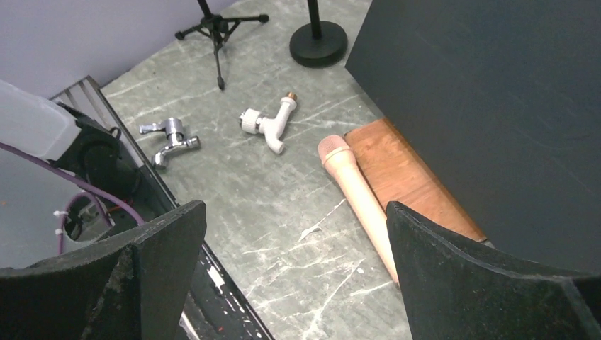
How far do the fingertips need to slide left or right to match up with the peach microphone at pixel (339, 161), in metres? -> right 0.050m
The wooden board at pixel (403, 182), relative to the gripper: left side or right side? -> right
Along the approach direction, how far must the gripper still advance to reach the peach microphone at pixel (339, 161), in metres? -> approximately 0.198m
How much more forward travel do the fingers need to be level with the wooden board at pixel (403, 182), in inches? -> approximately 7.1in
